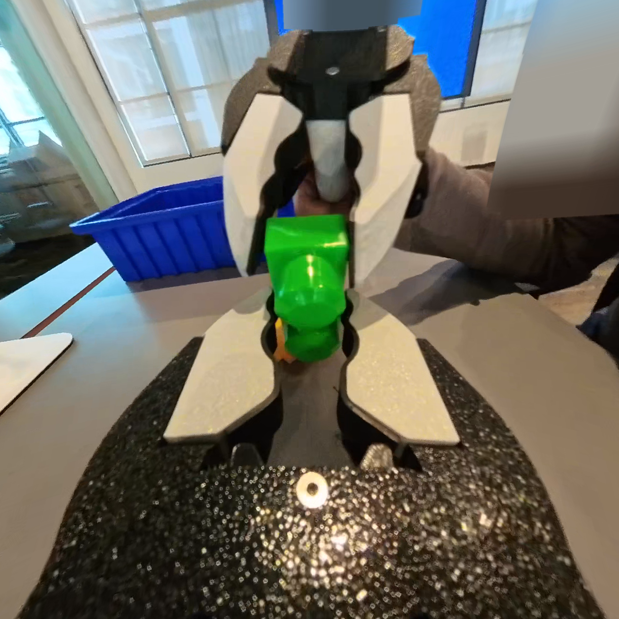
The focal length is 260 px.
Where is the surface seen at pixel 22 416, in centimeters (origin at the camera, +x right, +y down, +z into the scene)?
(-25.3, 9.4, 22.9)

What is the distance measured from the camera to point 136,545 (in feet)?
0.140

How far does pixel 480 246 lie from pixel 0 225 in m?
3.755

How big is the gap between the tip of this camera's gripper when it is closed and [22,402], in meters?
0.301

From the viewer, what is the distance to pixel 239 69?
315.5 cm

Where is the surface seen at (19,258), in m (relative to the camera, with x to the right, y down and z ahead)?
(-3.037, -0.532, 2.719)

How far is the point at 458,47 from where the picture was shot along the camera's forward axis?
2.117 m

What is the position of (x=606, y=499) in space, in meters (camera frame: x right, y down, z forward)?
(0.146, 0.094, 0.128)

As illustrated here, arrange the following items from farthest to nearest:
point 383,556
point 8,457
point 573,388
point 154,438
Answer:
point 8,457, point 573,388, point 154,438, point 383,556

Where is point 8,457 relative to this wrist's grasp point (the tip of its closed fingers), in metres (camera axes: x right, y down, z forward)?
(-0.228, 0.121, 0.052)

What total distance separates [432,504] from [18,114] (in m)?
5.167

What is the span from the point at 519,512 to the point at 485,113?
4.783 m

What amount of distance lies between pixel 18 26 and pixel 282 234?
185.59 inches

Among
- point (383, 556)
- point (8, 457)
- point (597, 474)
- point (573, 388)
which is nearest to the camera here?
point (383, 556)

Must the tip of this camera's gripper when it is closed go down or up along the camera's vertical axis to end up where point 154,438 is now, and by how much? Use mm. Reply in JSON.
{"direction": "down", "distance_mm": 40}

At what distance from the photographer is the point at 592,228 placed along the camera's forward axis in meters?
0.246

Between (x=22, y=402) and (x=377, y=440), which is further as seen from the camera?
(x=22, y=402)

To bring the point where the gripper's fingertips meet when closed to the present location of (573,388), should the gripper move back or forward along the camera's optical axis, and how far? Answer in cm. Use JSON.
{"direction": "forward", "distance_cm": 3.2}

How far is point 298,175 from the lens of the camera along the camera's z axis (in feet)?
0.488

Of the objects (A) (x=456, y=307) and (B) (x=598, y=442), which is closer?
(B) (x=598, y=442)

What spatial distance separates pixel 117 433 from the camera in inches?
2.47

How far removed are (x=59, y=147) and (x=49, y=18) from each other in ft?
3.980

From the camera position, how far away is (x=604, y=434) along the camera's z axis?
0.151m

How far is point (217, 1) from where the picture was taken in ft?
9.298

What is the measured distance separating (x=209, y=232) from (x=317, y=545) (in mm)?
404

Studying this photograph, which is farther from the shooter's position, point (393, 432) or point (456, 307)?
point (456, 307)

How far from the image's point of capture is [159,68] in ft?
10.227
